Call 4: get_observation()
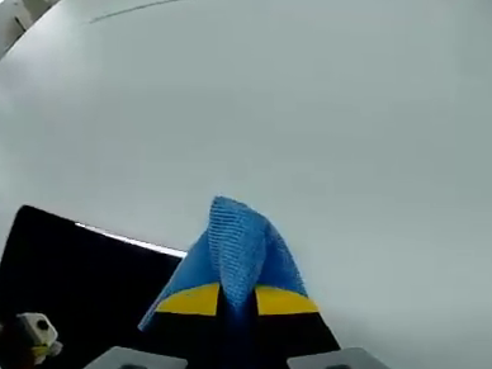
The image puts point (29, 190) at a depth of 198 millimeters.
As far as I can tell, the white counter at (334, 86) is 198 millimeters from the camera.
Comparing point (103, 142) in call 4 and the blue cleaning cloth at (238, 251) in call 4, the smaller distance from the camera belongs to the blue cleaning cloth at (238, 251) in call 4.
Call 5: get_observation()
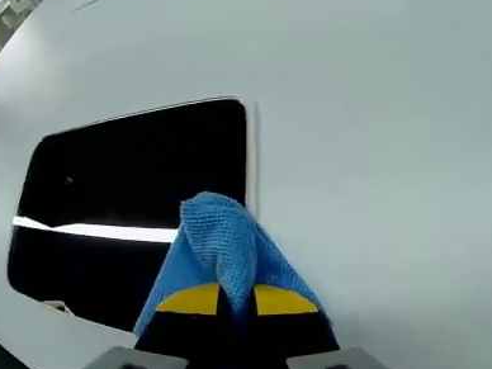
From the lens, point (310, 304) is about 89 millimeters away.
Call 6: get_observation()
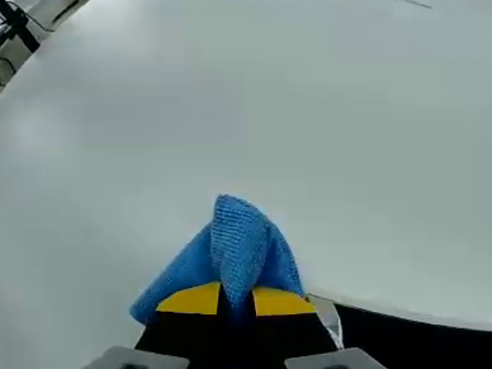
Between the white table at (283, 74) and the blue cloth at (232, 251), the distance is 161 millimeters.
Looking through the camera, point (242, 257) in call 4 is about 99 millimeters away.
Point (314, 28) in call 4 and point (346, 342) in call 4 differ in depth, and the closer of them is point (346, 342) in call 4.
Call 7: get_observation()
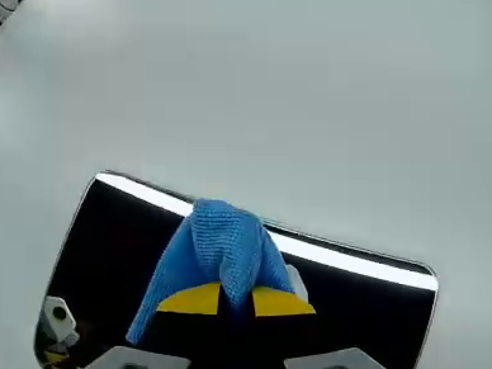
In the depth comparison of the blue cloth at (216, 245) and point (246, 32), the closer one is the blue cloth at (216, 245).
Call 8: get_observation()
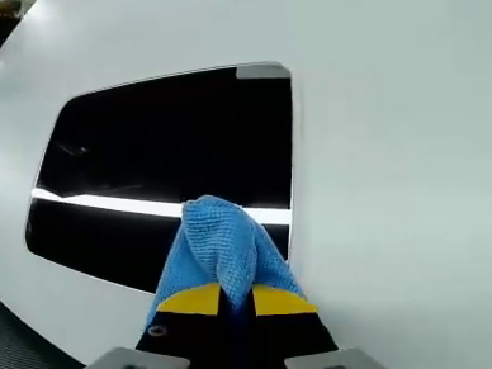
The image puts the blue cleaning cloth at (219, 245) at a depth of 103 millimeters.
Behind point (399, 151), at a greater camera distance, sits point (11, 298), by 25 millimeters.
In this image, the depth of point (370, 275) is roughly 123 millimeters.
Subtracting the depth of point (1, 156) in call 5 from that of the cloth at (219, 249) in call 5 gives -141 millimeters.
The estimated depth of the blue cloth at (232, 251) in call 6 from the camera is 103 millimeters.
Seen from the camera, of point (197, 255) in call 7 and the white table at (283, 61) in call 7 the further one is the white table at (283, 61) in call 7.
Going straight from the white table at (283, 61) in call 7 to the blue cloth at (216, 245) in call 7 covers 155 millimeters.
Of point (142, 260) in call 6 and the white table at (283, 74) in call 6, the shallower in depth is point (142, 260) in call 6.
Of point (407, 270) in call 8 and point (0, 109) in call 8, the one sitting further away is point (0, 109) in call 8.
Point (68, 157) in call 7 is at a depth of 177 millimeters.
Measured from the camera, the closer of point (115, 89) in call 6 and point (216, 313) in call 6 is point (216, 313) in call 6.
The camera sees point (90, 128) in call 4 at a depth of 221 millimeters.
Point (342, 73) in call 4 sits 205 millimeters from the camera.
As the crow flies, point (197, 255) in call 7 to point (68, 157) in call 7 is 147 millimeters.
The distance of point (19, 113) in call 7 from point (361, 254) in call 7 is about 338 millimeters.
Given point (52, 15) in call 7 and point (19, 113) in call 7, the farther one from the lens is point (52, 15) in call 7.
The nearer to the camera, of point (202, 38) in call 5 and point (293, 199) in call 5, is point (293, 199) in call 5.
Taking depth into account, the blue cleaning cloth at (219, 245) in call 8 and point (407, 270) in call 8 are 101 millimeters apart.
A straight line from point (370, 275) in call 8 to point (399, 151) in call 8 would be 73 millimeters long.
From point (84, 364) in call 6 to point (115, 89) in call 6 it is 259 millimeters.
